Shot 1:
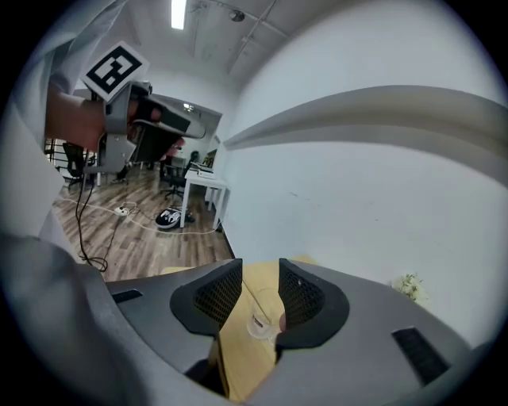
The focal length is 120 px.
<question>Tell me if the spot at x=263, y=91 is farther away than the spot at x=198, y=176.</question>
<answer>No.</answer>
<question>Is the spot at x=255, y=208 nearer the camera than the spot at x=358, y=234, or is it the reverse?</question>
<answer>The spot at x=358, y=234.</answer>
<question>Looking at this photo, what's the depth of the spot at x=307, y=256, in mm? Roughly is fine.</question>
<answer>Approximately 526 mm.</answer>
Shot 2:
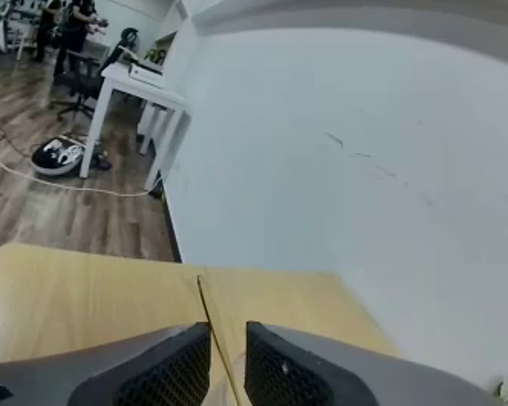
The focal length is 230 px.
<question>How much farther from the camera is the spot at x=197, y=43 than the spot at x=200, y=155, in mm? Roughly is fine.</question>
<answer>Approximately 627 mm.</answer>
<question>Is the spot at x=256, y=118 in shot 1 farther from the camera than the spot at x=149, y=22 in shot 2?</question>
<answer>No.</answer>
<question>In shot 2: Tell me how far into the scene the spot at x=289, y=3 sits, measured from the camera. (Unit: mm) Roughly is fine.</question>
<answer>Approximately 877 mm.</answer>
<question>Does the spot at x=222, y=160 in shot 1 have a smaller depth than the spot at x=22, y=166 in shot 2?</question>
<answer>No.</answer>
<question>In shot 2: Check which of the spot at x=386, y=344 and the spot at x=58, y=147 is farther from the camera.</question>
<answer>The spot at x=58, y=147.</answer>
